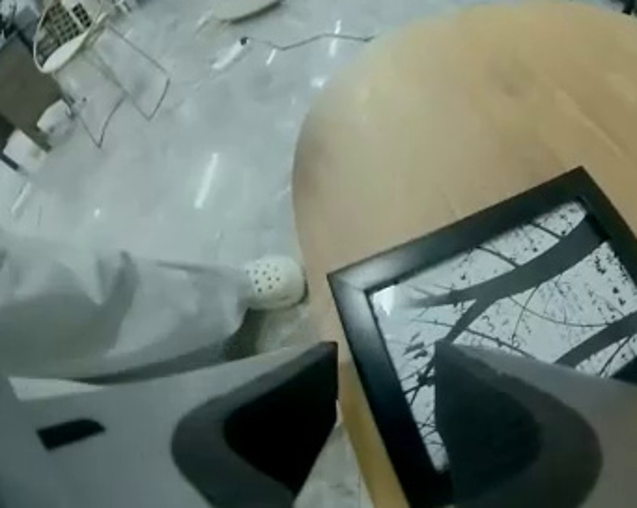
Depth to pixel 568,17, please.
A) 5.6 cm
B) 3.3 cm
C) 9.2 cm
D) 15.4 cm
D) 15.4 cm
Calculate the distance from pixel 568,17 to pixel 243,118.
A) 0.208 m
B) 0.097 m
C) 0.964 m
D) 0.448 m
C) 0.964 m
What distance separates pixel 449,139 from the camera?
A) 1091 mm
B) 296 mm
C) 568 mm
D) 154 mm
D) 154 mm
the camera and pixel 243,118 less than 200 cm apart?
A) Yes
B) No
A) Yes
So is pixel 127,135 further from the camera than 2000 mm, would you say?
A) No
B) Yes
A) No
